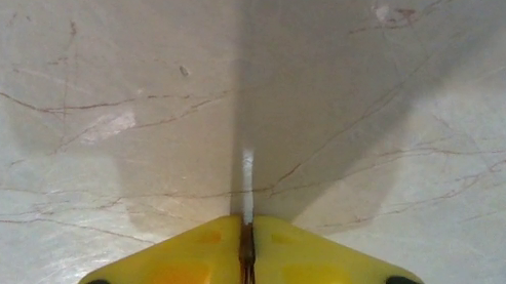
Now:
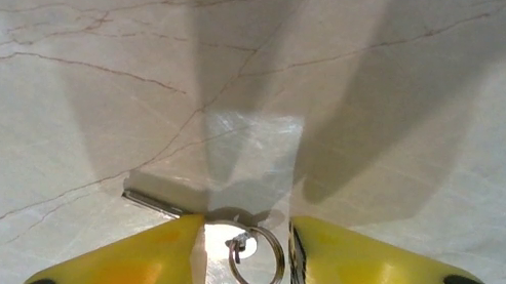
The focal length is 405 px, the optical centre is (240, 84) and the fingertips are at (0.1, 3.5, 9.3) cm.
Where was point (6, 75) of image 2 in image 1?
[24, 233]
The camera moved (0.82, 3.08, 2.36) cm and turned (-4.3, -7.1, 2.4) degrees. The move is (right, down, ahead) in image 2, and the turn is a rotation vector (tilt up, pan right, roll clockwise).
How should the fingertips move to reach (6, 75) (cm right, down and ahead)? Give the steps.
Match in image 1: (24, 233)
Lens distortion: small
With the camera's turn undone = (24, 233) rotated by (4.3, 7.1, -2.4) degrees = (94, 200)
Parallax in y = 200 − 75 = 125 px
Pixels from centre = 200 − 84 = 116 px
Depth = (focal length × move down − pixels from centre × move ahead) / parallax = (405 × 3.08 − 116 × 2.36) / 125 = (1247.4 − 273.76) / 125 = 973.64 / 125 = 7.8 cm
Right of the camera = (x − centre x) × depth / focal length = (6 − 240) × 7.8 / 405 = -4.5 cm
Down from the camera = (y − centre y) × depth / focal length = (75 − 84) × 7.8 / 405 = -0.2 cm
From the fingertips = (right, down, depth) − fingertips = (-4.5, -0.2, 7.8) − (0.1, 3.5, 9.3) = (-4.6, -3.7, -1.5) cm
If I closed now, would that point be between the fingertips? no
